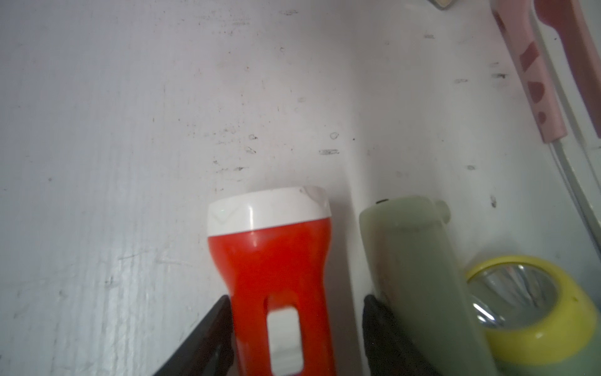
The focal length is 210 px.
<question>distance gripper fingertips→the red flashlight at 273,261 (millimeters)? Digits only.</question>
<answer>43</answer>
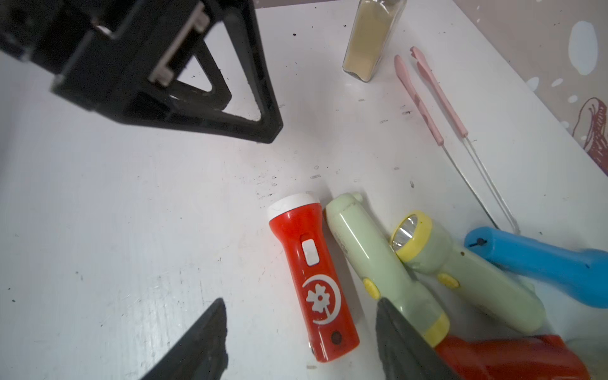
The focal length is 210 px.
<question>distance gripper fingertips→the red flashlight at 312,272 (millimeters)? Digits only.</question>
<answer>70</answer>
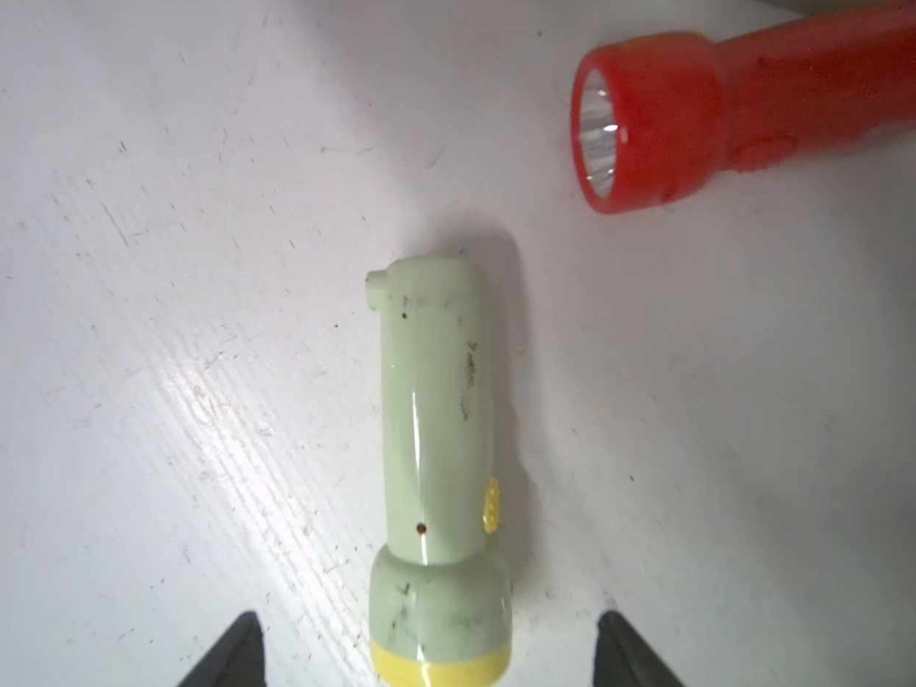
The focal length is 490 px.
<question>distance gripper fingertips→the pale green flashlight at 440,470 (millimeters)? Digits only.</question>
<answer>58</answer>
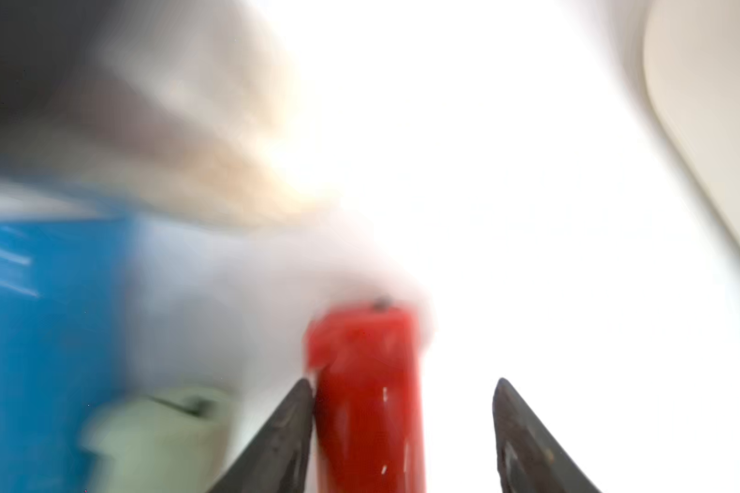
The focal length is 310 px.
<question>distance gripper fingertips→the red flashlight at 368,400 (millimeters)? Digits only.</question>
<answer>15</answer>
